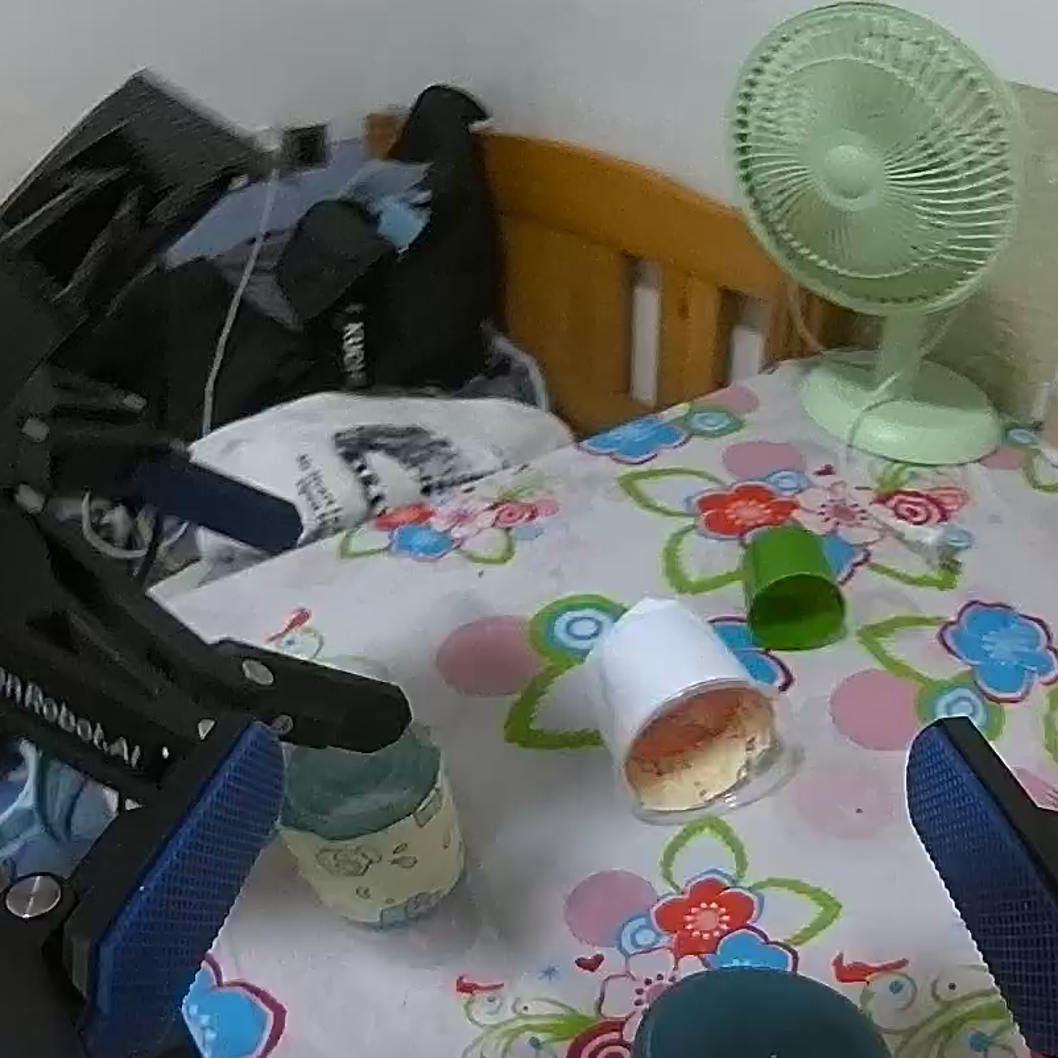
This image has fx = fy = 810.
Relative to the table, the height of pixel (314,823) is 6.8 cm.
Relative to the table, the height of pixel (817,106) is 25.4 cm.
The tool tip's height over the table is 19.7 cm.
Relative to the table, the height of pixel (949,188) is 21.8 cm.
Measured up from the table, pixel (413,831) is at 5.8 cm.
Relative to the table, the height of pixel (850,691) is 0.0 cm.
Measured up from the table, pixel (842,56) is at 29.0 cm.
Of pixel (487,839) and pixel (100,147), pixel (100,147) is higher.
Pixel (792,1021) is 10.8 cm above the table.
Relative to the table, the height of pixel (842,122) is 24.6 cm.
